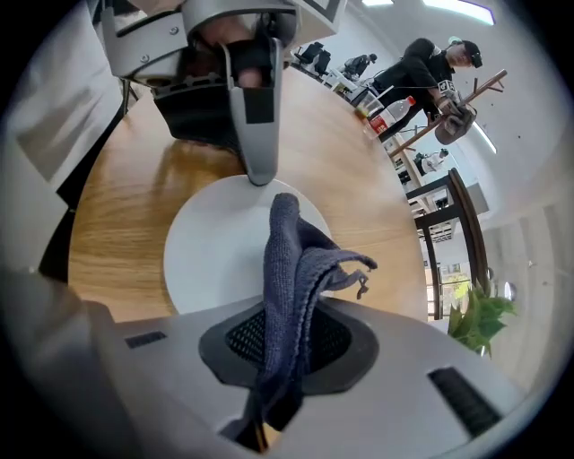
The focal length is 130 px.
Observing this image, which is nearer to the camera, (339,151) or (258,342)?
(258,342)

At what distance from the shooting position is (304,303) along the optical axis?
0.252 feet

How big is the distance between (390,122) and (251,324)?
0.634m

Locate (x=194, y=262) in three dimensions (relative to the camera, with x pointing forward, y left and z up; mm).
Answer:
(84, 68, -24)

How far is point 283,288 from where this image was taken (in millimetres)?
78

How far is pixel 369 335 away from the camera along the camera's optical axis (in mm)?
47

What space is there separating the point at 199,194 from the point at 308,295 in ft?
0.345

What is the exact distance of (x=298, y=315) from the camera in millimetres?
75

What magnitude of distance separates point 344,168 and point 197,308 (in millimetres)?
285

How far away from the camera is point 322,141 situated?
0.226m

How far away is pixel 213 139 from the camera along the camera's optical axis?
3.85 inches

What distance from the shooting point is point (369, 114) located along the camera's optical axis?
439 mm

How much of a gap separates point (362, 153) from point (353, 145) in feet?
0.121

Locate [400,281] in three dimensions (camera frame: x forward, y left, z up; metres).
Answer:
(0.233, -0.237, -0.113)

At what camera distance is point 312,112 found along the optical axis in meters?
0.251

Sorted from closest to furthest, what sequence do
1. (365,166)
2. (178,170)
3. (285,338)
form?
(285,338) → (178,170) → (365,166)

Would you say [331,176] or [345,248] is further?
[331,176]

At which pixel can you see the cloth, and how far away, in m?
(291, 255), 0.085 m
